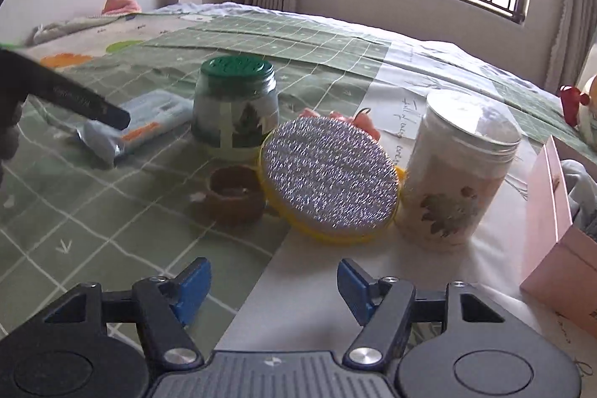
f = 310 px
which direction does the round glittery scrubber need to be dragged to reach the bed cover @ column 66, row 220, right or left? Left.
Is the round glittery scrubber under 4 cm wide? No.
